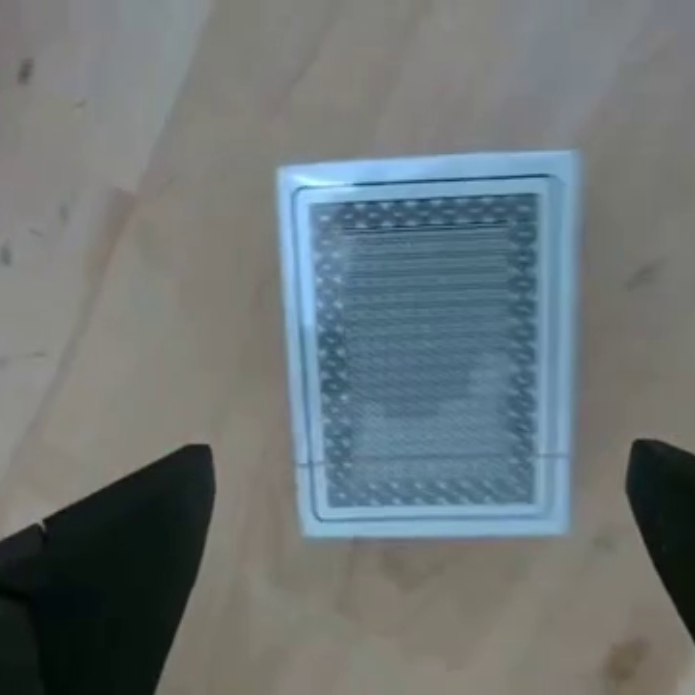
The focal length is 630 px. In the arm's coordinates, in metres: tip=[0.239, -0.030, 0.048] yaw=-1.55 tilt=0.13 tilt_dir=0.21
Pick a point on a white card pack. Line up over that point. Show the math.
White card pack: pixel (431, 348)
Where the gripper would land: (405, 393)
Offset right in the image ≈ 0.006 m
Offset up in the image ≈ 0.011 m
Image right, in the arm's axes = (cos(yaw), sin(yaw)) = (cos(-1.55), sin(-1.55)) = (0.021, -1.000)
Image up, in the arm's axes = (-sin(yaw), cos(yaw)) = (1.000, 0.021)
Move = offset right × image right + offset up × image up = 0.006 × (0.021, -1.000) + 0.011 × (1.000, 0.021) = (0.011, -0.006) m
Goal = tip + move = (0.239, -0.030) + (0.011, -0.006) = (0.250, -0.036) m
Length of the move = √(0.011² + (-0.006)²) = 0.013 m
Lined up before the move (within 0.02 m)? 0.013 < 0.02, so yes
